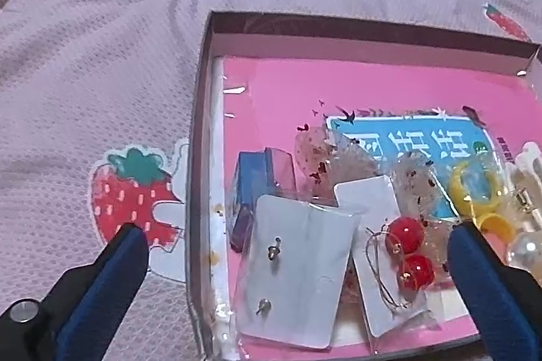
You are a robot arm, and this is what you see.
Operator: how far away is the lilac strawberry-print blanket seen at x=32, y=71 from the camera in this shot
[cm]
Robot: About 24.1 cm
Operator: how far away is the pearl flower clip from the camera in this shot
[cm]
Robot: About 18.2 cm
Operator: how far away is the white stud-earring card from the camera in this shot
[cm]
Robot: About 15.8 cm
Operator: Give your best guess for how wide the white stud-earring card is. [cm]
Robot: About 4.2 cm
Operator: Measure the straight-line distance from the white stud-earring card seen at x=300, y=270 to the pearl flower clip seen at x=538, y=250. [cm]
Robot: About 13.0 cm
